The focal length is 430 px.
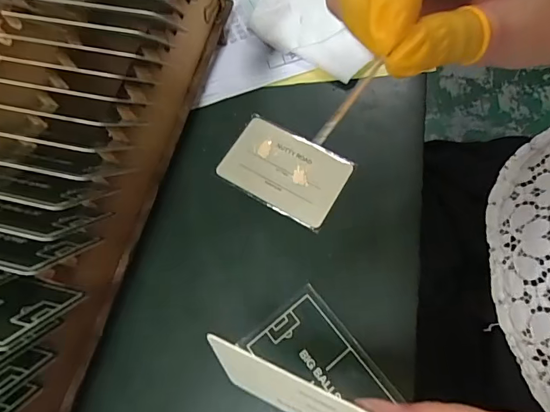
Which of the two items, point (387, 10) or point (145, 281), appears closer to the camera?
point (387, 10)

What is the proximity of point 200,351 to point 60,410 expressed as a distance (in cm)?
7.7

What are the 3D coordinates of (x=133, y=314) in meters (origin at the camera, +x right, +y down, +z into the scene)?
(-0.087, 0.066, 0.275)

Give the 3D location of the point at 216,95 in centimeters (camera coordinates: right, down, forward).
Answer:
(-4.5, -8.7, 32.8)

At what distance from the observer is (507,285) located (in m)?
0.36

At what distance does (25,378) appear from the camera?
0.634 feet

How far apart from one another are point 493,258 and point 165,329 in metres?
0.28

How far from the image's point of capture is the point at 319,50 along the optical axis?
0.33m

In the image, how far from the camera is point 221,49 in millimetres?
346

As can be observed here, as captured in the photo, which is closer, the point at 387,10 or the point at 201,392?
the point at 387,10

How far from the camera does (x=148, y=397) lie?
0.854 feet

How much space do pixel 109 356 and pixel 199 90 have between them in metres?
0.19

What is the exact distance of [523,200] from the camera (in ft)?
1.21

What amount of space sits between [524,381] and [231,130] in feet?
1.00

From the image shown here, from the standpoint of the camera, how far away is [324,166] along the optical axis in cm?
30.1

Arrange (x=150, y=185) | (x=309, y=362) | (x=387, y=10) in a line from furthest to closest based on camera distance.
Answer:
(x=150, y=185) > (x=309, y=362) > (x=387, y=10)

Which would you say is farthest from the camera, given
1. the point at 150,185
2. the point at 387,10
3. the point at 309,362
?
the point at 150,185

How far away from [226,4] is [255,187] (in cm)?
15.6

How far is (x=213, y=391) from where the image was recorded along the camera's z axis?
26.3 cm

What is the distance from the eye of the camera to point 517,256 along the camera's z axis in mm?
353

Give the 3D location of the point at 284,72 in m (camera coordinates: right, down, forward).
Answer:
(0.008, -0.106, 0.331)

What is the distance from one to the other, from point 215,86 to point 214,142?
0.159 feet
